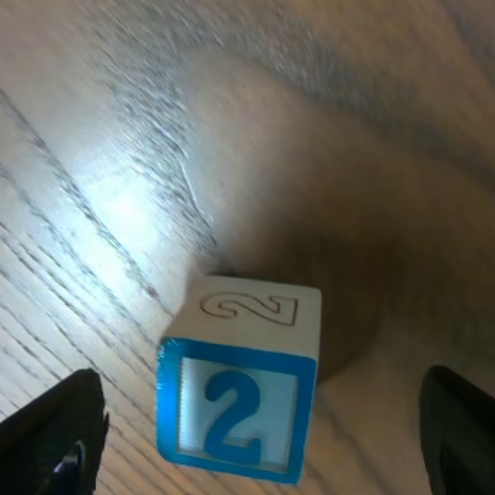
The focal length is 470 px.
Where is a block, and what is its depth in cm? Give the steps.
Location: (238, 343)
Edge pixels: (158, 366), (313, 387)
Apparent span = sqrt((313 - 158)^2 + (387 - 366)^2) = 156 px
True span: about 2.9 cm
Distance from the camera = focal length * true span / apparent span = 470 * 2.9 / 156 = 8.7 cm
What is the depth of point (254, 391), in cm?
8.5
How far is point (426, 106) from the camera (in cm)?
9.5
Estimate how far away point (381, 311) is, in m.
0.110
